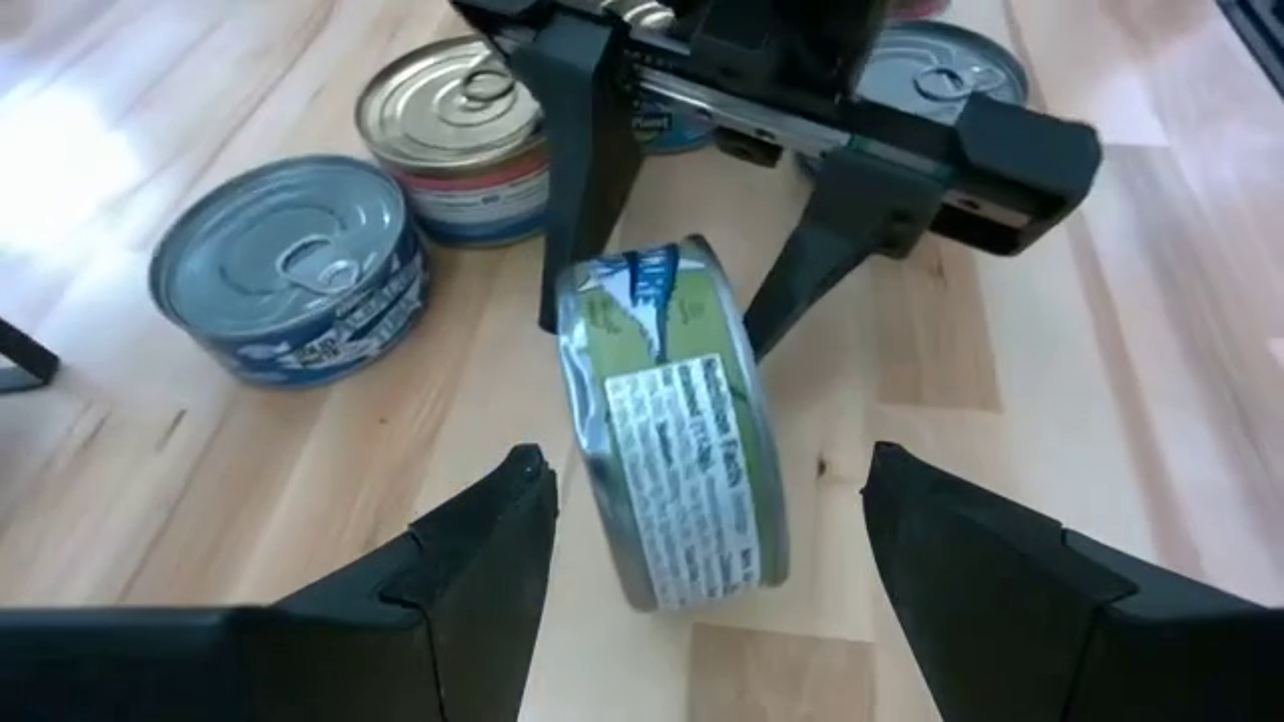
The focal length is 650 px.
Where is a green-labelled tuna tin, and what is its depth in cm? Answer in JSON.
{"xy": [673, 430], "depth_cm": 12.2}
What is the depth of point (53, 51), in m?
0.371
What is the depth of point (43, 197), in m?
0.294
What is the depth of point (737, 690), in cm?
16.2
